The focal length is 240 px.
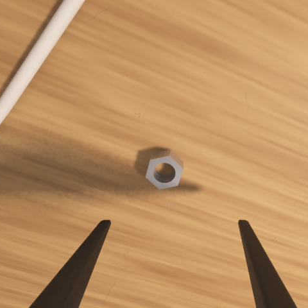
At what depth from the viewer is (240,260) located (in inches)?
6.65

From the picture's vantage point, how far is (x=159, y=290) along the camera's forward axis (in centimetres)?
18.8

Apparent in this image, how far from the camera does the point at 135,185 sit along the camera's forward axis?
156mm

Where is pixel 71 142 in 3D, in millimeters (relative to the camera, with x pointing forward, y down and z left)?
(150, -6, 47)

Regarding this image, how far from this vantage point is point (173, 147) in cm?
14.3

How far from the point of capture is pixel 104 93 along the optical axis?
137 mm

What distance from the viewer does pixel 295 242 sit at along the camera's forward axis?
15.8 cm

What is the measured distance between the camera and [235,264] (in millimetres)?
171

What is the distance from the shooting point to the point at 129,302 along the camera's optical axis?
196 millimetres

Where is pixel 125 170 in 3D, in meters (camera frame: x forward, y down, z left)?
(0.153, 0.010, 0.016)

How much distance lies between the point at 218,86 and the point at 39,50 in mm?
89

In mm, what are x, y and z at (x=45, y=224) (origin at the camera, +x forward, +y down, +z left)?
(175, 47, 70)

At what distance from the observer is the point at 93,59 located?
0.430 feet
